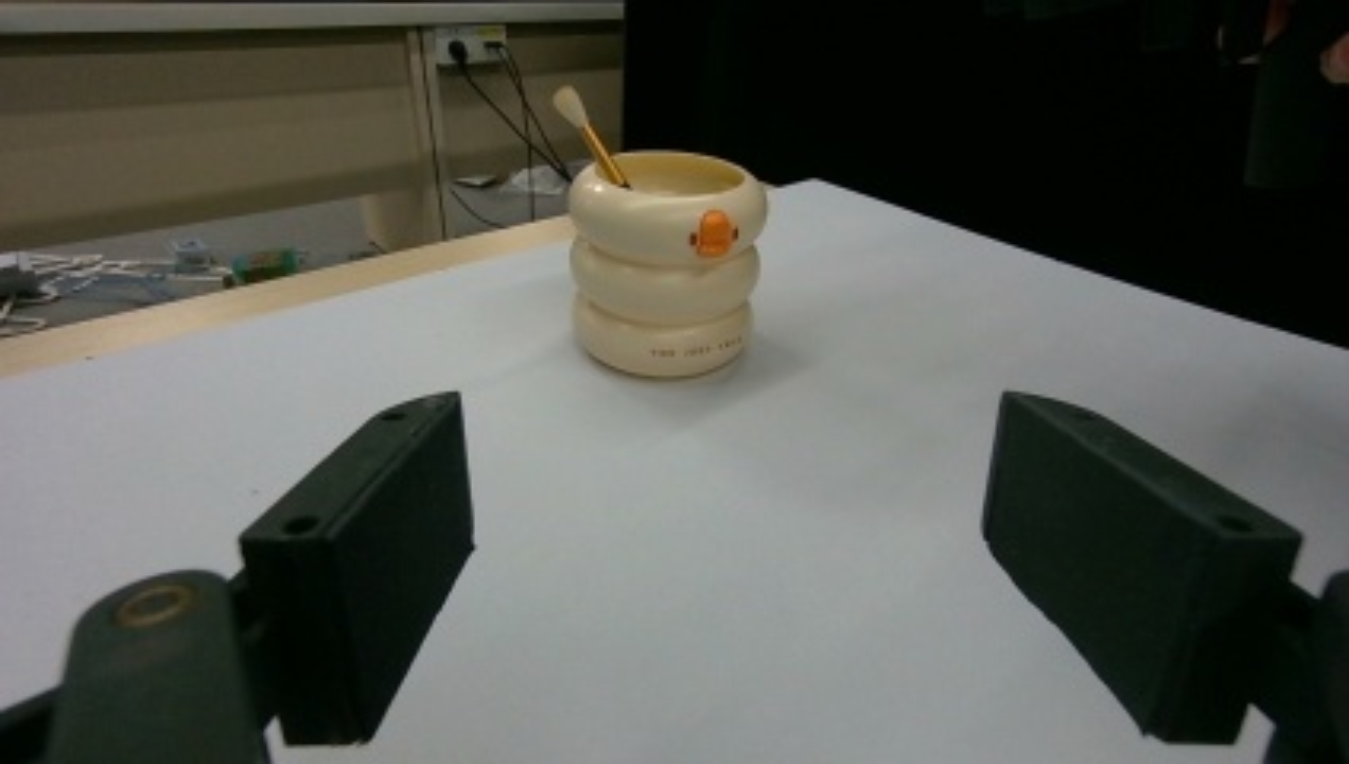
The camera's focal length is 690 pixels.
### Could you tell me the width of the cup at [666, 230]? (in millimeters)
about 98 millimeters

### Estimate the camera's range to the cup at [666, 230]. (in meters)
about 0.323 meters

